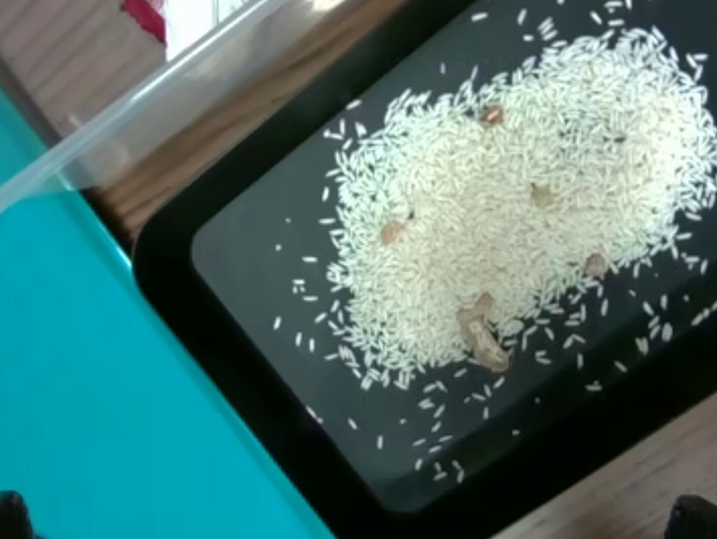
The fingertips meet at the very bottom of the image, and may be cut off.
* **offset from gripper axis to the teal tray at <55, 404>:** left by 6 inches, down by 5 inches
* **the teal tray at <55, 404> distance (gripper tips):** 11 inches
